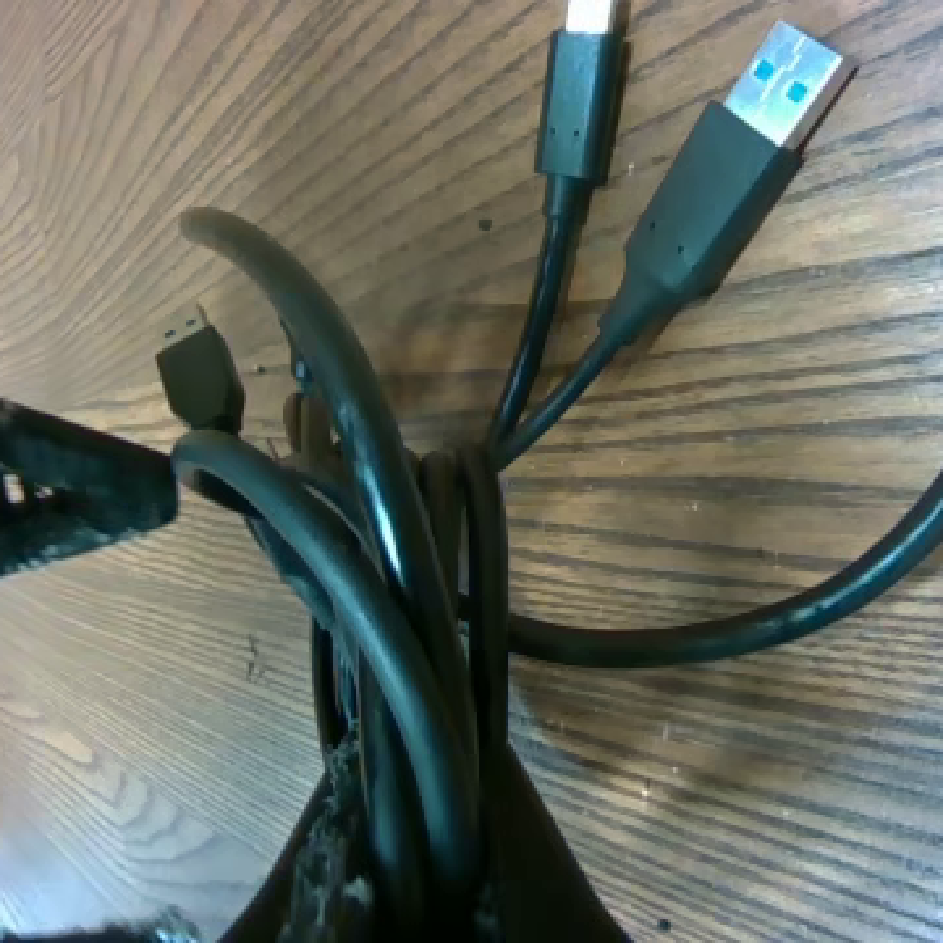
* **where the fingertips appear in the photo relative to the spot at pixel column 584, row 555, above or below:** below
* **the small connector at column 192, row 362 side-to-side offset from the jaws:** 6.0 centimeters left
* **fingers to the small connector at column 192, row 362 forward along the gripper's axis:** 11.2 centimeters
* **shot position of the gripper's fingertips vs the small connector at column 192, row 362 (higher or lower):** lower
